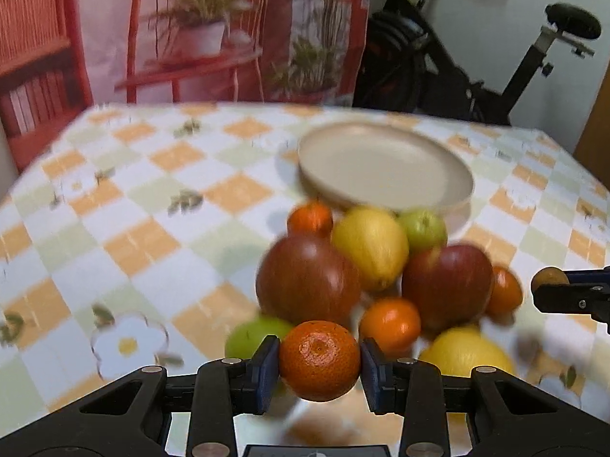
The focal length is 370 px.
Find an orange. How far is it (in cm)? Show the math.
Location: (320, 352)
Opposite edges: (319, 321), (319, 401)
Span in the image = 401 - 321 = 80 px
Real span: about 3.2 cm
Distance from the camera = focal length * real span / span in the image = 370 * 3.2 / 80 = 14.8 cm
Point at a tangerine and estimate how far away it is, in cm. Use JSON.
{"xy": [312, 217], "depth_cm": 28.9}
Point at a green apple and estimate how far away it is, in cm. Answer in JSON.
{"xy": [245, 339], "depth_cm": 19.0}
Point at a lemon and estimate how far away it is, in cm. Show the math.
Location: (369, 234)
Opposite edges: (350, 211), (397, 278)
Span in the image = sqrt((397 - 350)^2 + (278 - 211)^2) = 82 px
Real span: about 6.0 cm
Distance from the camera = focal length * real span / span in the image = 370 * 6.0 / 82 = 27.1 cm
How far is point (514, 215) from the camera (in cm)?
37.8
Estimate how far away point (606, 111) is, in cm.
65.4
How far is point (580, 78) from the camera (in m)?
1.05
